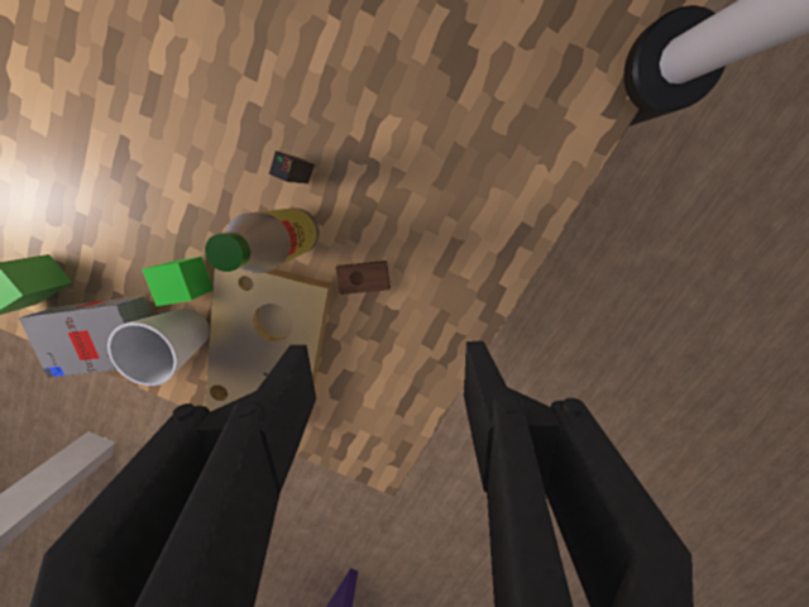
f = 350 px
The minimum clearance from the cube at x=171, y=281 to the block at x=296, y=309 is 1.4 cm.
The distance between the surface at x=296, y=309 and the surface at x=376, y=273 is 10.8 cm.
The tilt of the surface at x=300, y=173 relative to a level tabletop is 90°.
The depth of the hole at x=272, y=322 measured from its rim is 1.0 cm.
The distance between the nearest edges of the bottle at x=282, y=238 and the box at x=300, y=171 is 3.0 cm.
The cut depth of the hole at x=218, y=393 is 2.4 cm.
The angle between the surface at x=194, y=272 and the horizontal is 90°.
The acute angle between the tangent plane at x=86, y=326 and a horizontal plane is 0°.
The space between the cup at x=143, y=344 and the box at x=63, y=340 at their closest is 1.4 cm.
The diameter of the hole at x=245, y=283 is 1.9 cm.
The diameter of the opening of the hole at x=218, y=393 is 2.5 cm.
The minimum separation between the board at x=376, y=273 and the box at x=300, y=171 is 10.1 cm.
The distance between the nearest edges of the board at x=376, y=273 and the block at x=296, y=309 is 0.9 cm.
